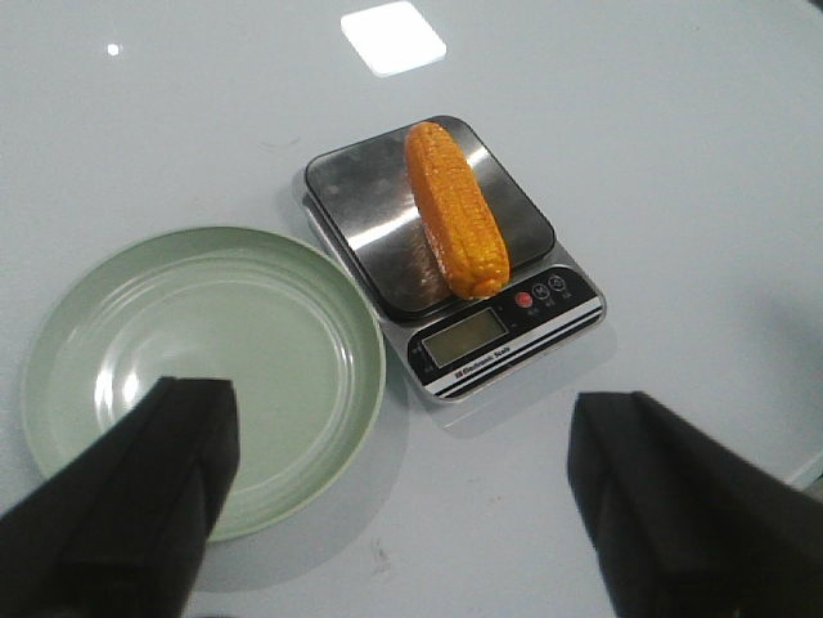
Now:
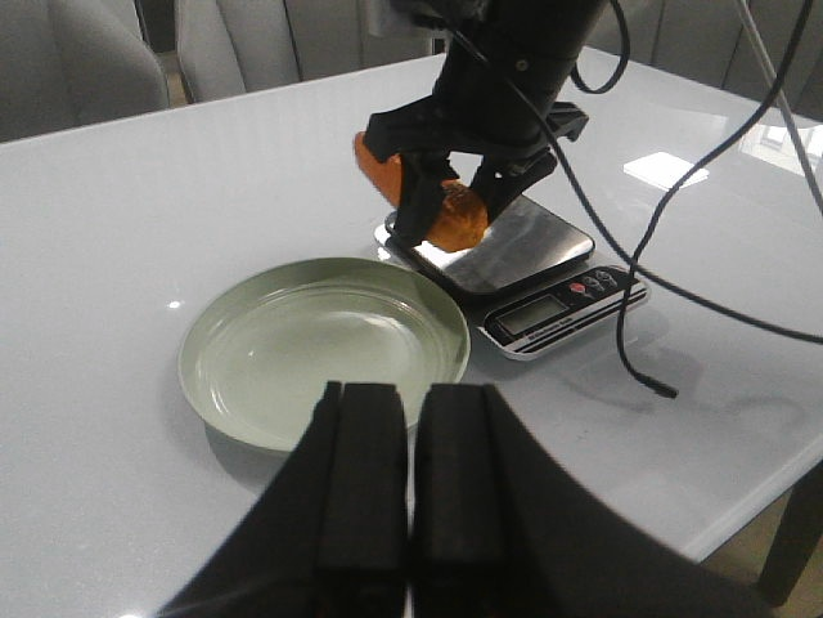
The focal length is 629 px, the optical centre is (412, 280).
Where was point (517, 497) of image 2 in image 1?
on the gripper
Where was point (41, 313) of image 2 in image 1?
out of view
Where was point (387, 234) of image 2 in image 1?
[306, 189]
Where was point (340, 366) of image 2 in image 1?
hidden
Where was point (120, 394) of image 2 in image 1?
out of view
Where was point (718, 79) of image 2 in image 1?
out of view
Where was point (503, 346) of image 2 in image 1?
[424, 386]
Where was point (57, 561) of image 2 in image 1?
out of view
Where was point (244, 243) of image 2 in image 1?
[122, 168]
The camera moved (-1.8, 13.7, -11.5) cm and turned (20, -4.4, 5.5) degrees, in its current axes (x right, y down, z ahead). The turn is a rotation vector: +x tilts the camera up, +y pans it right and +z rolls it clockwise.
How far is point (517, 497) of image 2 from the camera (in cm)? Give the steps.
In image 1: it moves with the camera, so can't triangulate
Depth ~ 7.8 cm
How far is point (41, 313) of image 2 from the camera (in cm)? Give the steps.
In image 1: out of view, so can't triangulate
Depth ~ 50.7 cm
